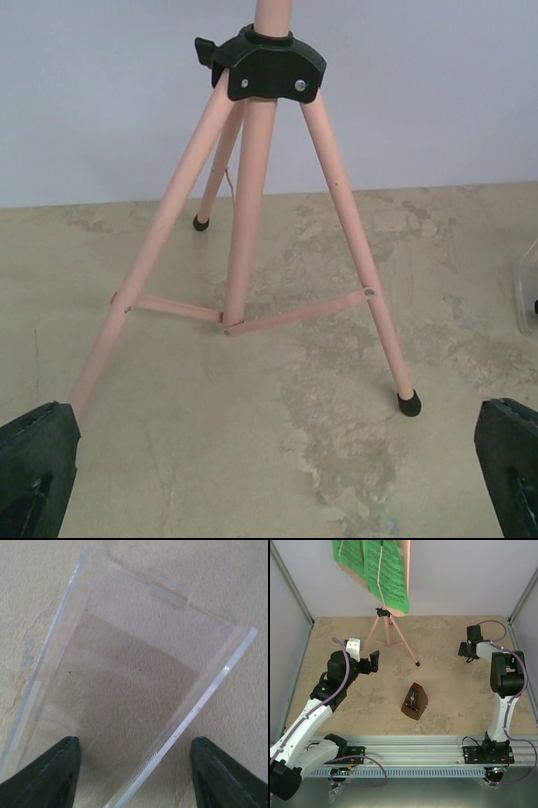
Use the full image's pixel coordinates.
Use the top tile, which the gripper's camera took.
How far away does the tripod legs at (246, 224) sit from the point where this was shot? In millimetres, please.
315 millimetres

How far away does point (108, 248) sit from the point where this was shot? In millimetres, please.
505 millimetres

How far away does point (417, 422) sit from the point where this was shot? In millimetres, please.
400 millimetres

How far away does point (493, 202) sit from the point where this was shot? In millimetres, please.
701 millimetres

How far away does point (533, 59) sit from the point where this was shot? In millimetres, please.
590 millimetres

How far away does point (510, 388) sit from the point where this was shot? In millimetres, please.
443 millimetres

